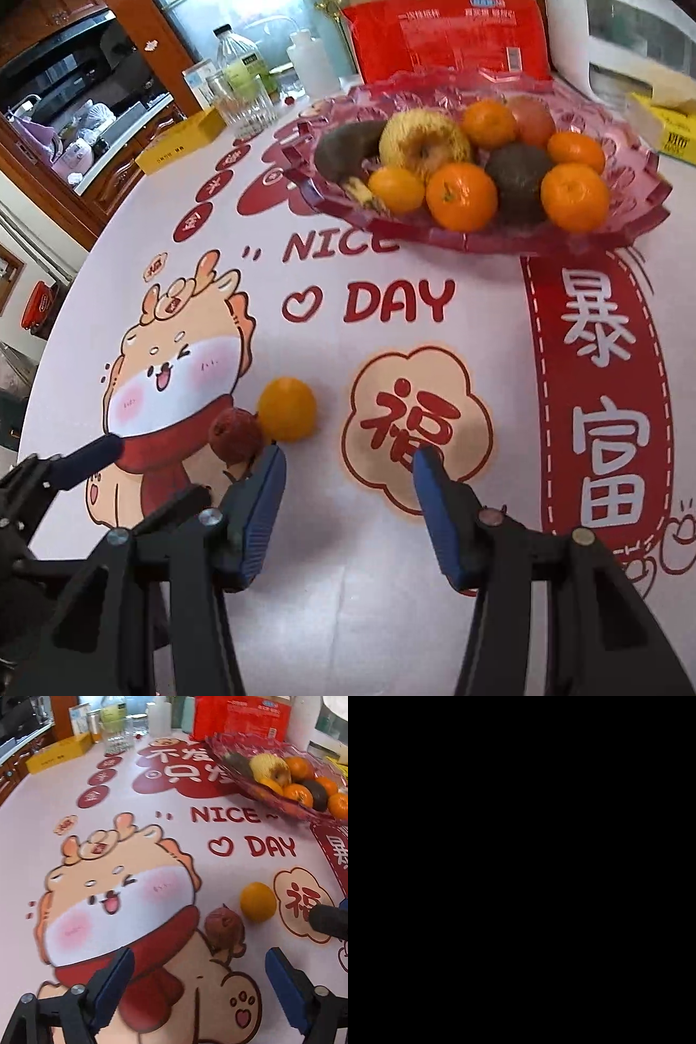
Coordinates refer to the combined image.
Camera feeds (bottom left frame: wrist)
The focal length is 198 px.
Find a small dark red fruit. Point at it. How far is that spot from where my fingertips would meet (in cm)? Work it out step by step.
Where the fingertips would meet: pixel (197, 949), depth: about 13.1 cm
Small dark red fruit: pixel (224, 929), depth: about 14.5 cm
Ahead = object depth - fingertip depth = 14.5 - 13.1 = 1.4 cm
Right of the fingertips: about 2.1 cm
Down from the fingertips: about -1.1 cm
Total distance = sqrt(ahead^2 + right^2 + down^2) = sqrt(1.4^2 + 2.1^2 + (-1.1)^2) = 2.8 cm
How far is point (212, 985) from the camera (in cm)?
14.7
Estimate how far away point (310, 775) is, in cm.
24.0
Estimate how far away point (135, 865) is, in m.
0.19
